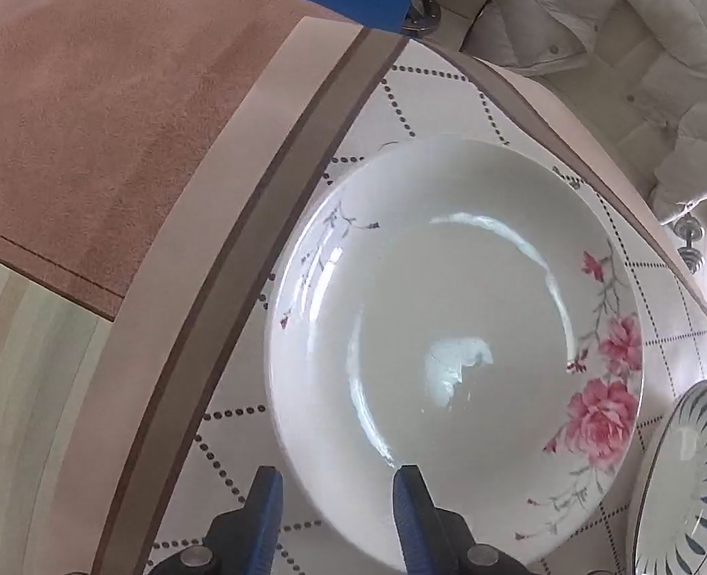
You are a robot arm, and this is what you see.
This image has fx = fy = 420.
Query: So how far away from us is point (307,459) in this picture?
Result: 12.9 cm
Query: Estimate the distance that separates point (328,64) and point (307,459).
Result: 17.8 cm
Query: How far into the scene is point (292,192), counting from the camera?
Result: 17.9 cm
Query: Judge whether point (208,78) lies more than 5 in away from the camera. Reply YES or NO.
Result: YES
